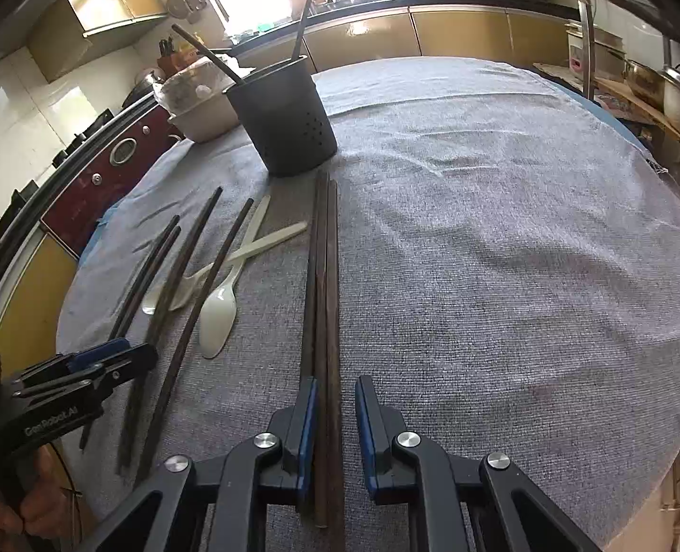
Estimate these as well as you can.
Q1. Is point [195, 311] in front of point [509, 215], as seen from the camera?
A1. nope

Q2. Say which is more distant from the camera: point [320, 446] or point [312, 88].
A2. point [312, 88]

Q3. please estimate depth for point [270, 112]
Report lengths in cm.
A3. about 21.2 cm

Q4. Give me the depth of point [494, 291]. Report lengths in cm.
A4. about 13.5 cm

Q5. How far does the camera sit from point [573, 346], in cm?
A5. about 10.4 cm

